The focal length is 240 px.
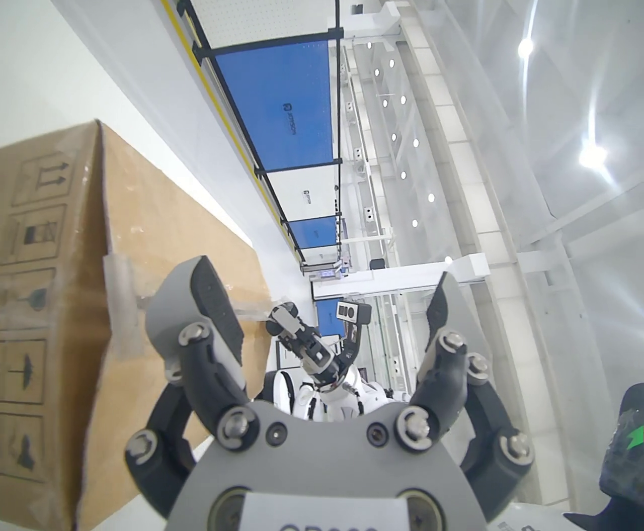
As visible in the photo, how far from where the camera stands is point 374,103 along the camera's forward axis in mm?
6960

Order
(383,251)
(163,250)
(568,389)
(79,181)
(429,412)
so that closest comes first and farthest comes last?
(429,412), (79,181), (163,250), (568,389), (383,251)

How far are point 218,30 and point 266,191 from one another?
76.32 inches

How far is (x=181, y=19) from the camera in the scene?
1576mm

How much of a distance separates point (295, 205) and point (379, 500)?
4.005 m

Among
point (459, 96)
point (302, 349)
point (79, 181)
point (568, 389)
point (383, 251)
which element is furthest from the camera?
point (383, 251)

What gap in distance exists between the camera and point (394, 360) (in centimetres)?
667.8

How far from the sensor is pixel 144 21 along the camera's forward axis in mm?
1223

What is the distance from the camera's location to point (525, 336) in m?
4.365

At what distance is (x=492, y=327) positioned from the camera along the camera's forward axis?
190.01 inches

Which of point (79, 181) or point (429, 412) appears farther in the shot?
point (79, 181)

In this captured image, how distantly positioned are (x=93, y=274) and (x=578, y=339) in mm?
5637

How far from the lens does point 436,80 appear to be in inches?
203.01

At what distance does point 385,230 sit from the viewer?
21.995ft

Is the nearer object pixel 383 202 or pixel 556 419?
pixel 556 419

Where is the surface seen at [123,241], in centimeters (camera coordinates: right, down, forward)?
(-12.6, -1.5, 14.2)

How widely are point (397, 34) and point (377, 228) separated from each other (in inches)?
186.38

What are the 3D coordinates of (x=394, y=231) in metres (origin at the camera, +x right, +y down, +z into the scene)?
(1.826, -0.945, 6.673)

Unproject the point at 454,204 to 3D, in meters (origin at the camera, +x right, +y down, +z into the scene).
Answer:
(2.804, -1.369, 5.326)

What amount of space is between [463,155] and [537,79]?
5.522 feet

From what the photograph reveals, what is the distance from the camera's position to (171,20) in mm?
1464

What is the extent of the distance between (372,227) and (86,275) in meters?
6.749

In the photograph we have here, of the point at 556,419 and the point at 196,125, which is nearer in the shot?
the point at 196,125
